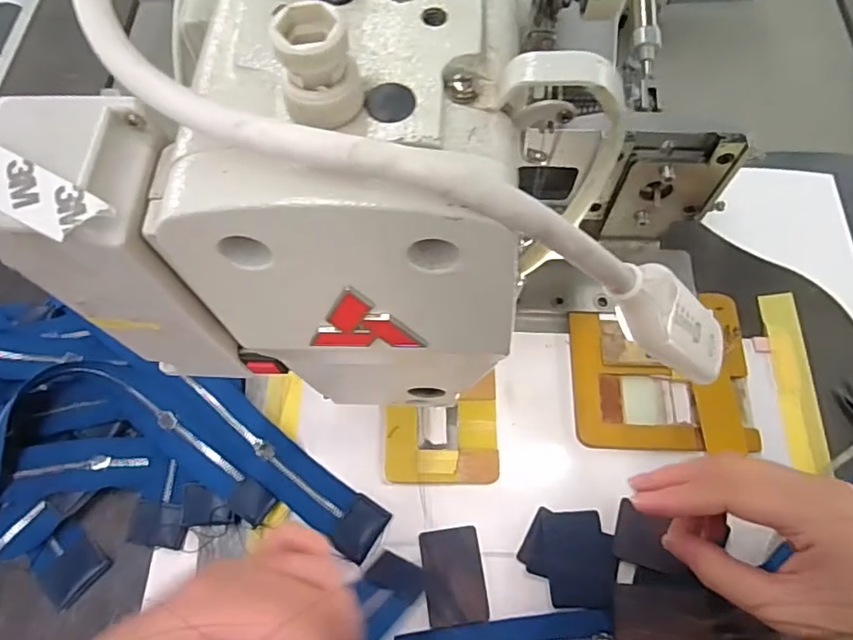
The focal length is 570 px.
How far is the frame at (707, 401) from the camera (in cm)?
37.5
